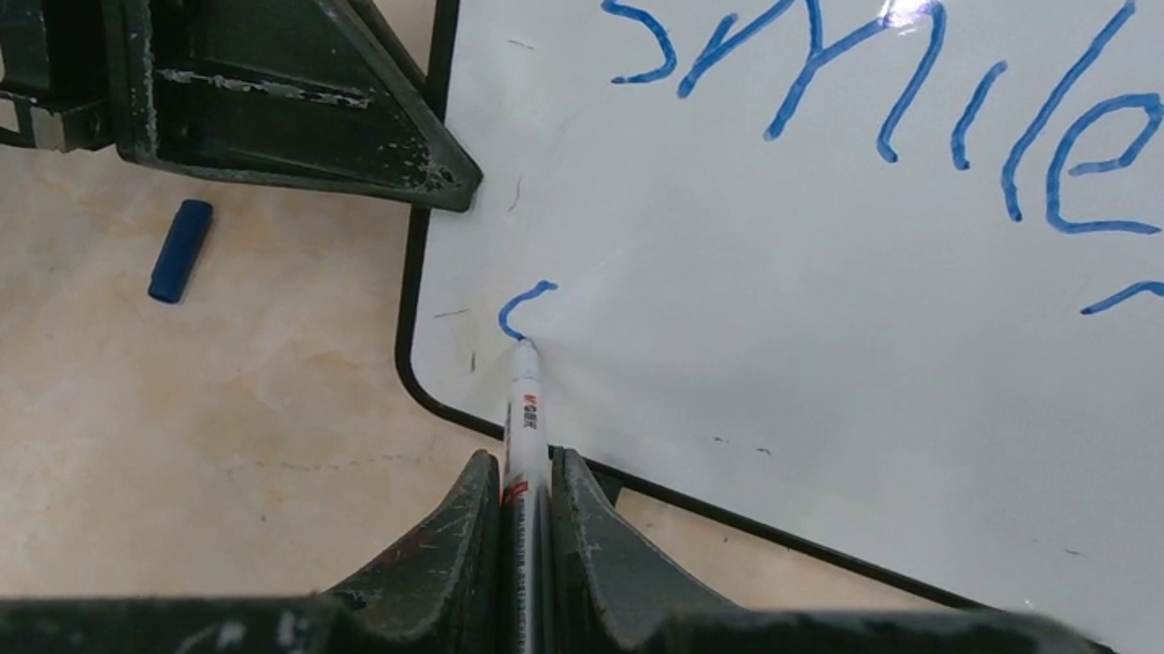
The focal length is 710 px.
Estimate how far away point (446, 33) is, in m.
0.176
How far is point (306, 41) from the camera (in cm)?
16.7
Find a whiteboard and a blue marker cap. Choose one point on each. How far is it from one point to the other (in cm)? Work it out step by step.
Whiteboard: pixel (892, 342), depth ≈ 19.0 cm
Blue marker cap: pixel (188, 231), depth ≈ 27.1 cm
Offset across the image ≈ 23.8 cm
Depth offset = 27.1 - 19.0 = 8.1 cm
Total distance = √(offset across the image² + depth offset²) = √(23.8² + 8.1²) = 25.1 cm
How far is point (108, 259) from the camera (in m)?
0.274
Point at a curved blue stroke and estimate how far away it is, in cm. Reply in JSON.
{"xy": [542, 288], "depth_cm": 21.3}
